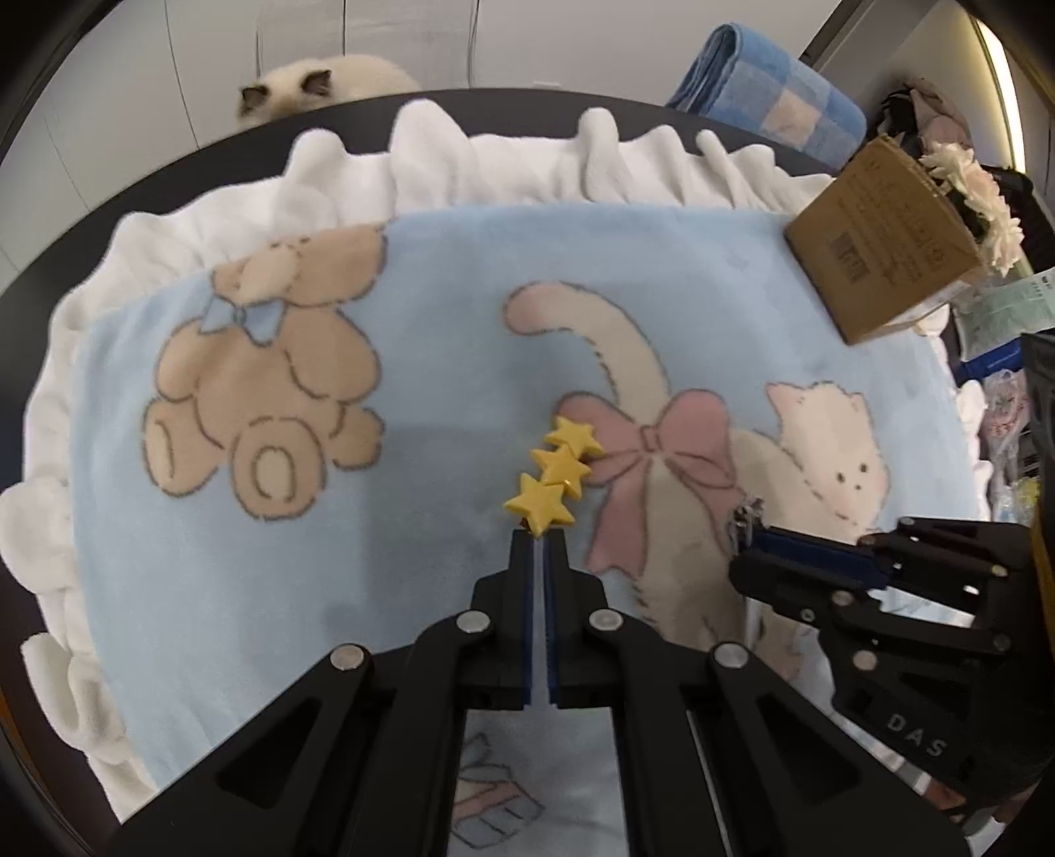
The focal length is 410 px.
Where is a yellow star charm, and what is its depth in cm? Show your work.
Pixel: (540, 504)
Edges: (520, 484), (562, 523)
Size in pixels = sqrt((562 - 520)^2 + (523 - 484)^2) = 57 px
Physical size ≈ 1.8 cm
Depth = focal length * physical size / size in pixels = 410 * 1.8 / 57 = 12.9 cm
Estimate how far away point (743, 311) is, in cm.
18.8
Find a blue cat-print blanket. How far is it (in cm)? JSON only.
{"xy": [305, 432], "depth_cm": 11.8}
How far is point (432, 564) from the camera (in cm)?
11.8
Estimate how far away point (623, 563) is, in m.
0.134
